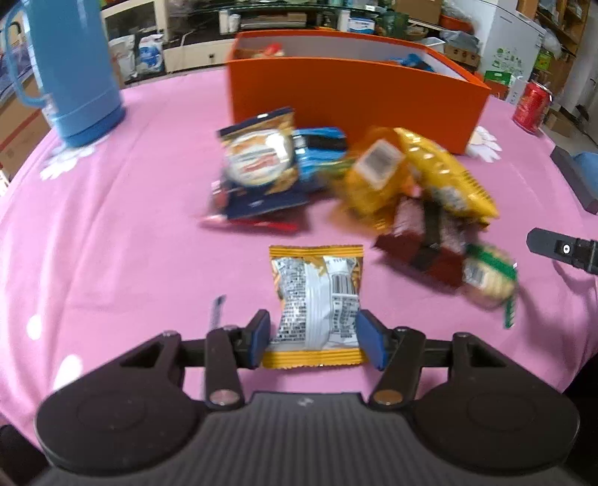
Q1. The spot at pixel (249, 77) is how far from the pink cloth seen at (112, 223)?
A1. Around 18.2 cm.

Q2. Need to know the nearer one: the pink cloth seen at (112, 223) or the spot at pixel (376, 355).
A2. The spot at pixel (376, 355).

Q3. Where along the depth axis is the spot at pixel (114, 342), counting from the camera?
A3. Around 15.4 cm.

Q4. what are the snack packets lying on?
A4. a pink tablecloth with white flowers

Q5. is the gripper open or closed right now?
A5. open, with a packet between its fingers

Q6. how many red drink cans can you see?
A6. one

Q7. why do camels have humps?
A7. their humps store fat they can use for energy when food is scarce.

